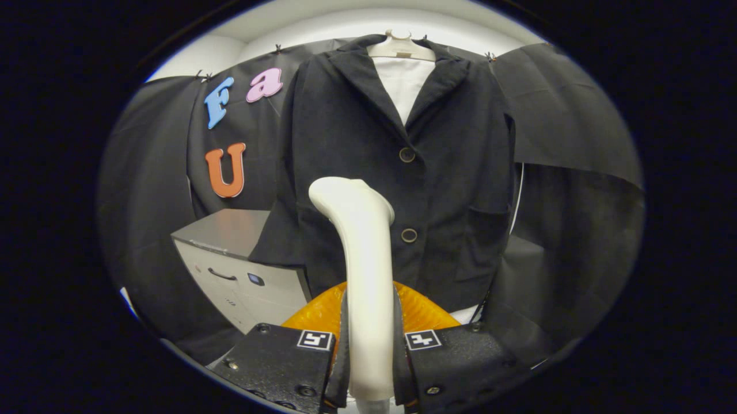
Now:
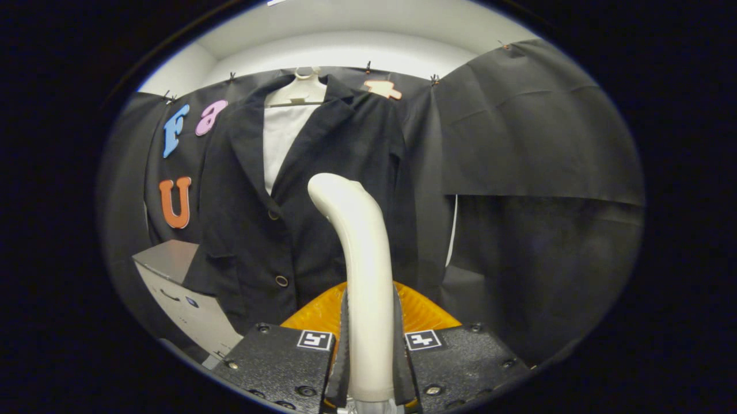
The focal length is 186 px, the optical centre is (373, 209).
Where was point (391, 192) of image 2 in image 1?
[508, 147]
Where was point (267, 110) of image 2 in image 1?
[375, 59]
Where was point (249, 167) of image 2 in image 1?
[381, 103]
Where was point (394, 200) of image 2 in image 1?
[509, 155]
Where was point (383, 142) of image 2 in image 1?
[496, 103]
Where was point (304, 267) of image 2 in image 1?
[441, 215]
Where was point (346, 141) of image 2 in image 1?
[469, 96]
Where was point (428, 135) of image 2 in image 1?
hidden
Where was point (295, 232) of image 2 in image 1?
[434, 175]
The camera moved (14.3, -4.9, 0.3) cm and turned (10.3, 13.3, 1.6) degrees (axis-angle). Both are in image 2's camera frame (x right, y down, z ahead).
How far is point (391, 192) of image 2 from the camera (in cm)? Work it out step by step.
Same point in image 1: (508, 147)
Lens distortion: too large to triangulate
Depth: about 31.0 cm
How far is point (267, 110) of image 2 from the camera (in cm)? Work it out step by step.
Same point in image 1: (375, 59)
Lens distortion: too large to triangulate
Depth: about 25.9 cm
